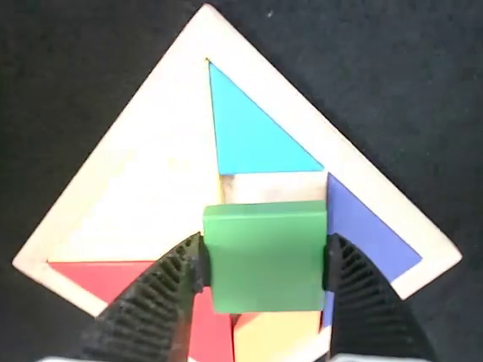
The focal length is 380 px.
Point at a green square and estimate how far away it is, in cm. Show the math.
Position in the image: (266, 247)
Endpoints: (210, 259), (322, 255)
Span in the image = sqrt((322 - 210)**2 + (259 - 255)**2) = 112 px
True span ~ 3.5 cm
Distance = focal length * true span / span in the image = 380 * 3.5 / 112 = 11.9 cm
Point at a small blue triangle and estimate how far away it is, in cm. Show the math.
Position in the image: (252, 144)
Endpoints: (219, 166), (267, 115)
Span in the image = sqrt((267 - 219)**2 + (166 - 115)**2) = 70 px
True span ~ 2.5 cm
Distance = focal length * true span / span in the image = 380 * 2.5 / 70 = 13.6 cm
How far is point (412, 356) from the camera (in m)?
0.079
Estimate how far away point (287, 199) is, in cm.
14.0
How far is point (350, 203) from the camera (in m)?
0.138
